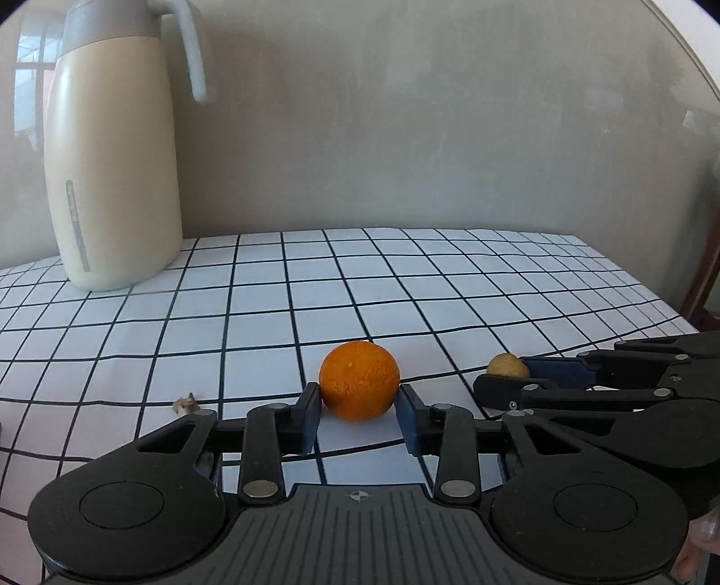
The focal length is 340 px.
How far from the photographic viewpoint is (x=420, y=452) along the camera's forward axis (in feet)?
0.332

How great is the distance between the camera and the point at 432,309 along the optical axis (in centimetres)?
25.9

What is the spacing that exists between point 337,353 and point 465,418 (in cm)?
7.3

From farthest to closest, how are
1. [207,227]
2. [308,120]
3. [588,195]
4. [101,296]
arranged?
[588,195] > [207,227] > [308,120] > [101,296]

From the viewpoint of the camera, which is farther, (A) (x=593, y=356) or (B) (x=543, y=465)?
(A) (x=593, y=356)

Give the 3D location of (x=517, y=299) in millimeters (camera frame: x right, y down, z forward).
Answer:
(145, -11, 286)

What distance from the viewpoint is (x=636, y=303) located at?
309mm

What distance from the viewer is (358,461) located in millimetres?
147

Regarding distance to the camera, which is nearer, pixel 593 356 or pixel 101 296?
pixel 593 356

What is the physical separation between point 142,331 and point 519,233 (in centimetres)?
47.3

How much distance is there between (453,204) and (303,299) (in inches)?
10.41

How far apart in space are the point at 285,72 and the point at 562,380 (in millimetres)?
362

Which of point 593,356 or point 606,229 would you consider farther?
point 606,229

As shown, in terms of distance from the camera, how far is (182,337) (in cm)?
20.5

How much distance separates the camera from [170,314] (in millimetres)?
224

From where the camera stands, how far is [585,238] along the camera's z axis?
1.660ft

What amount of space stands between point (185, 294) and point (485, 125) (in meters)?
0.391

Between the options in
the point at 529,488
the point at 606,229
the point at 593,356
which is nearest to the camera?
the point at 529,488

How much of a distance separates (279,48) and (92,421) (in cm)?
36.1

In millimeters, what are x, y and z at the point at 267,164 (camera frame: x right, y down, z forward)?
(-99, -159, 331)

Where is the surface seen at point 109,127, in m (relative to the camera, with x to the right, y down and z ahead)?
(-0.190, -0.140, 0.173)

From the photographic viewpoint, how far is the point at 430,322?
0.803 ft

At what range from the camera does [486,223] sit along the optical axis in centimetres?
44.3
